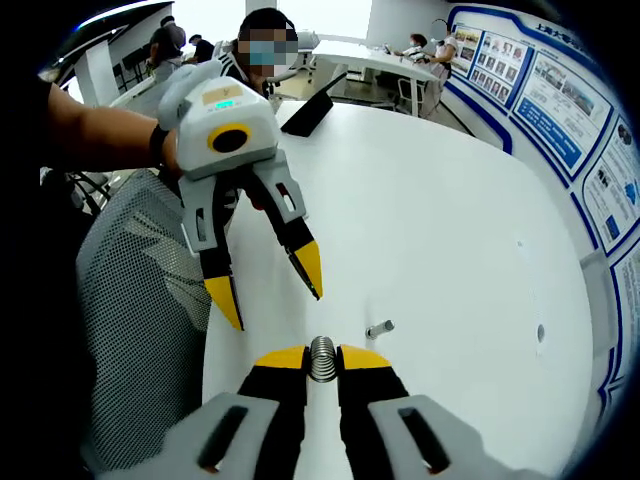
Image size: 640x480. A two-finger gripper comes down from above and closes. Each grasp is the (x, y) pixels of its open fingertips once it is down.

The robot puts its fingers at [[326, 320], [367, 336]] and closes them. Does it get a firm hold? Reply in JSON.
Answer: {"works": false, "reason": "finger_hits_object"}

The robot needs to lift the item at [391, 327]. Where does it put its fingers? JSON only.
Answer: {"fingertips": [[377, 308], [380, 352]]}

